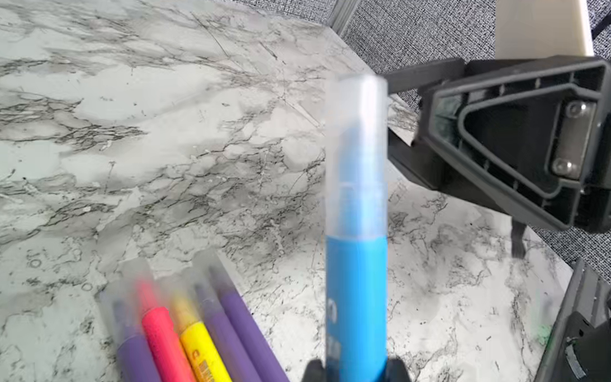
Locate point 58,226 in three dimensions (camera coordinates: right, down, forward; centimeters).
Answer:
(-15.5, 2.0, 26.3)

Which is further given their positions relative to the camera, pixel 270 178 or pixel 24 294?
pixel 270 178

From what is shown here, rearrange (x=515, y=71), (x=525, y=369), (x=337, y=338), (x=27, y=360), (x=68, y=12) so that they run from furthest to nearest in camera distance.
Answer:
1. (x=68, y=12)
2. (x=525, y=369)
3. (x=27, y=360)
4. (x=515, y=71)
5. (x=337, y=338)

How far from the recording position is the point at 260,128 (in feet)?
1.463

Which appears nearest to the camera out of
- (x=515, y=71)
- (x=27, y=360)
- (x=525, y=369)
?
(x=515, y=71)

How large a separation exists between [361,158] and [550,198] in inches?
3.86

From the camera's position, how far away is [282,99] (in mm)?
517

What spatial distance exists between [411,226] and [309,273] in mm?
180

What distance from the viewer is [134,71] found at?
409 mm

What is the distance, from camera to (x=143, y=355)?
0.739 feet

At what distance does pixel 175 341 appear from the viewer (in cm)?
23.6

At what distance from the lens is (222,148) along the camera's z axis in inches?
15.32

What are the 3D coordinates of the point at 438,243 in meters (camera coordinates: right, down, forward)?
(0.169, 0.061, 0.457)

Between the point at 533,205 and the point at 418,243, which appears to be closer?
the point at 533,205

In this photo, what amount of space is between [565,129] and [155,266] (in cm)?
25.5

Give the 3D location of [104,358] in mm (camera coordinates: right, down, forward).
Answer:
(-107, 85, 226)

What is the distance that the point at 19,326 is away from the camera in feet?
0.720

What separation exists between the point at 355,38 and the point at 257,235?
0.710m

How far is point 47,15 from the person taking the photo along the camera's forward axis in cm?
40.5

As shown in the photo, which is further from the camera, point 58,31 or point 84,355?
point 58,31

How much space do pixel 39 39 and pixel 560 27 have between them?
428 millimetres

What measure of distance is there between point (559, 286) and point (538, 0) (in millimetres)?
517

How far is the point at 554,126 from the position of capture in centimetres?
13.1
